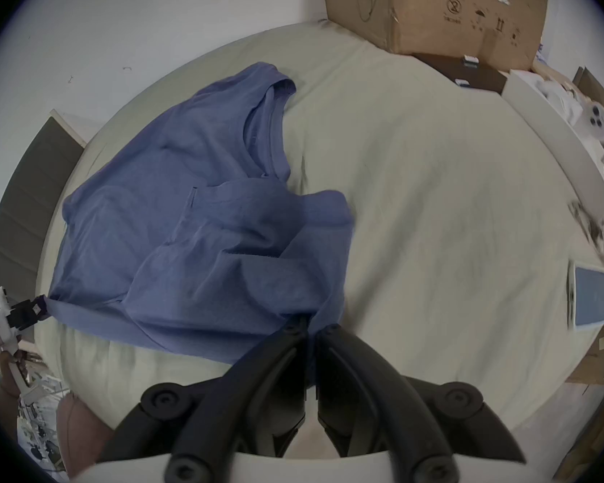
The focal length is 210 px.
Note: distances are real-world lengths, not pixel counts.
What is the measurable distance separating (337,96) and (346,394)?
30.0 centimetres

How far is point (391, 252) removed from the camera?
145mm

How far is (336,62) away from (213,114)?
241mm

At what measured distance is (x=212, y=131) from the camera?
217mm

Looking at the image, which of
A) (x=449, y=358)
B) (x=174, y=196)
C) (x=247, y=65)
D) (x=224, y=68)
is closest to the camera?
(x=449, y=358)

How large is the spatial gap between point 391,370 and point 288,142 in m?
0.218

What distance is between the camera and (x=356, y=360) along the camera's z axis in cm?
6.6

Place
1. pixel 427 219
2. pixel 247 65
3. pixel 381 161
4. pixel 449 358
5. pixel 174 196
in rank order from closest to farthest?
1. pixel 449 358
2. pixel 427 219
3. pixel 381 161
4. pixel 174 196
5. pixel 247 65

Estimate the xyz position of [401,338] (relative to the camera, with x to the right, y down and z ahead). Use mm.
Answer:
(68, 68, 122)

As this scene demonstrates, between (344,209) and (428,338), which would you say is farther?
(344,209)

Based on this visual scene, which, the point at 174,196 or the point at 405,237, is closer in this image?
the point at 405,237

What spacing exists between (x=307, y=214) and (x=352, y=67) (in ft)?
0.969

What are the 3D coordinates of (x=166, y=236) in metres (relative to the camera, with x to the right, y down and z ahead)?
(-0.147, -0.004, 0.193)

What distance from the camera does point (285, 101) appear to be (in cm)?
23.8

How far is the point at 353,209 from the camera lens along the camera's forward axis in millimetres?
164

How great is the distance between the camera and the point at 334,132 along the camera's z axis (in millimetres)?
199

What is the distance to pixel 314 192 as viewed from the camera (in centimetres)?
17.6

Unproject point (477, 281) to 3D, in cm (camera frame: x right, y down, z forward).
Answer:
(13.6, 3.4, 12.1)

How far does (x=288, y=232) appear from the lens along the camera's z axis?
162mm

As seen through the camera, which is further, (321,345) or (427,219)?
(427,219)

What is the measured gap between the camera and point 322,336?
0.085m

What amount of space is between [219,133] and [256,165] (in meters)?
0.081

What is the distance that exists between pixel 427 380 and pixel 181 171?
1.054 ft
